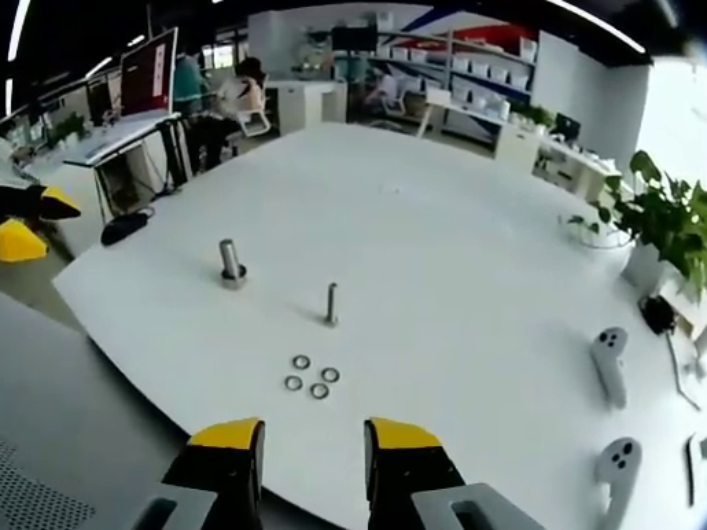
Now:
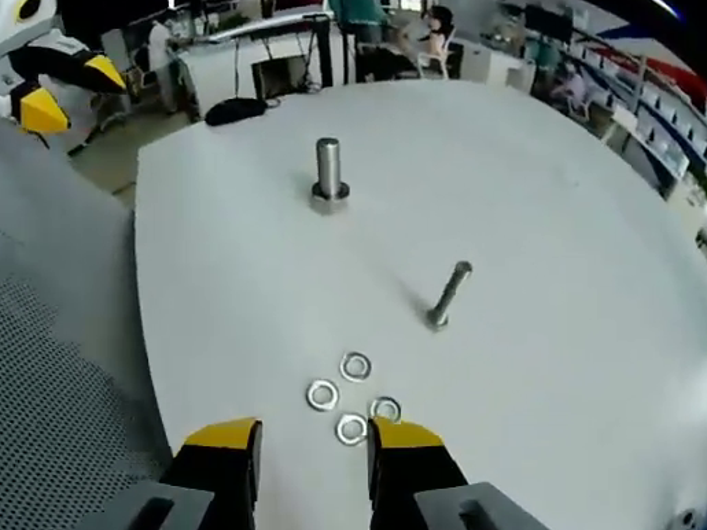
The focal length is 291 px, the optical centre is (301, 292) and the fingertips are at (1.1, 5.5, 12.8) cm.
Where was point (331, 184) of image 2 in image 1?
[234, 269]
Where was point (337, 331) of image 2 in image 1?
[274, 351]
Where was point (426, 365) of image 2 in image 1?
[337, 345]
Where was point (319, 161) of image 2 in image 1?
[223, 257]
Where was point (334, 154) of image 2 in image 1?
[231, 249]
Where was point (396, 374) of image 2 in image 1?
[324, 356]
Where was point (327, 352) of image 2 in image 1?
[280, 362]
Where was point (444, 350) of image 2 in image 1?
[343, 334]
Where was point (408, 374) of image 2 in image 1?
[330, 353]
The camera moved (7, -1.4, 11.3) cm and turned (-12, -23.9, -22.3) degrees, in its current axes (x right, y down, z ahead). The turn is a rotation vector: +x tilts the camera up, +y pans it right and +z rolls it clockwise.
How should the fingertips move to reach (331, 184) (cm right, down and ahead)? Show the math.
Match in image 1: (234, 269)
Lens distortion: small
Corrected for the turn = (234, 269) rotated by (12, 23.9, 22.3) degrees = (381, 205)
Parallax in x = 381 - 331 = 50 px
Pixels from centre = 381 - 301 = 80 px
Depth = (focal length × move right - pixels from centre × move ahead) / parallax = (291 × 7 - 80 × 11.3) / 50 = (2037 - 904) / 50 = 1133 / 50 = 22.7 cm
Right of the camera ≈ 2.5 cm
Down from the camera ≈ -8.9 cm
From the fingertips = (right, down, depth) - fingertips = (2.5, -8.9, 22.7) - (1.1, 5.5, 12.8) = (1.4, -14.4, 9.9) cm
Between the fingers? no
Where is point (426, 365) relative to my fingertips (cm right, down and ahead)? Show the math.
Match in image 1: (337, 345)
Lens distortion: too large to triangulate
Depth ≈ 16.4 cm
Right of the camera ≈ 7.7 cm
Down from the camera ≈ 4.6 cm
From the fingertips = (right, down, depth) - fingertips = (7.7, 4.6, 16.4) - (1.1, 5.5, 12.8) = (6.6, -0.9, 3.6) cm
Between the fingers? no
